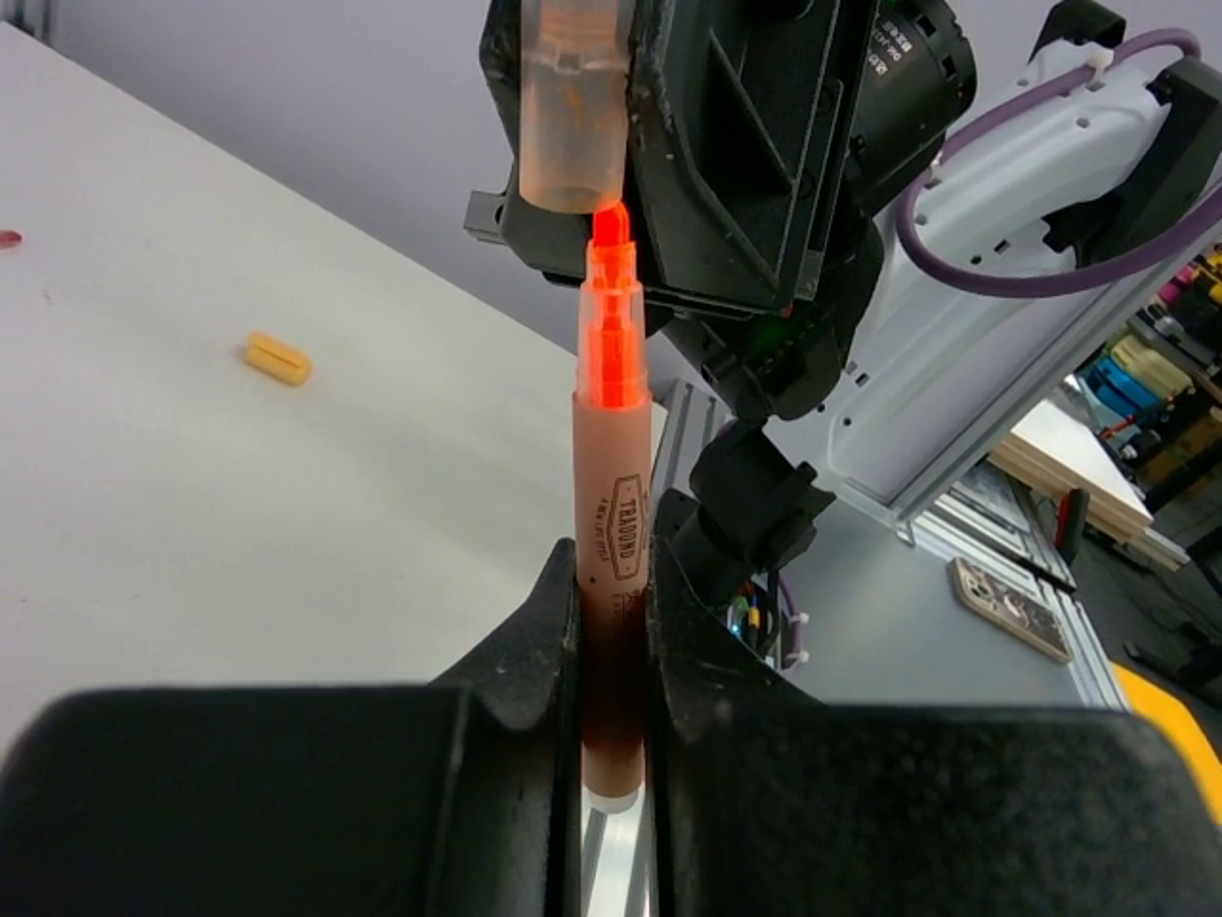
Judging by the image, how wide do you think the pen located at (x=613, y=402) is? ~1.0 cm.
